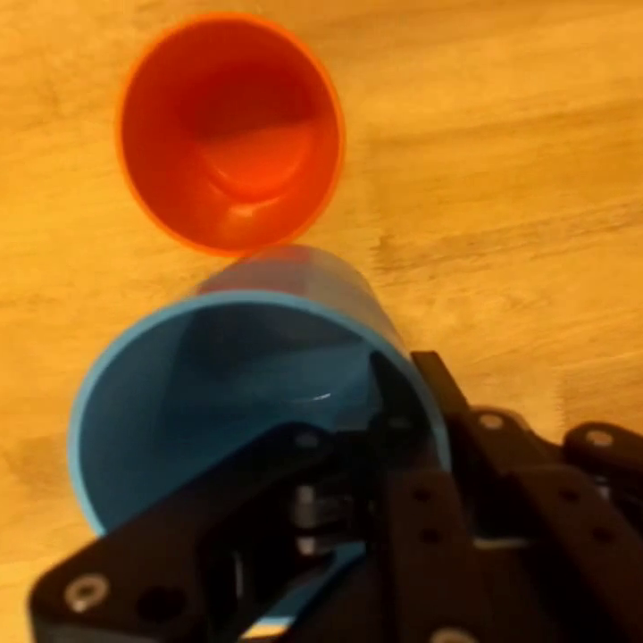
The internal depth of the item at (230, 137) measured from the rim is 2.9 inches.
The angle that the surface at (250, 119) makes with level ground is 6°.
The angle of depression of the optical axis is 71°.
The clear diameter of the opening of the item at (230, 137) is 2.8 inches.
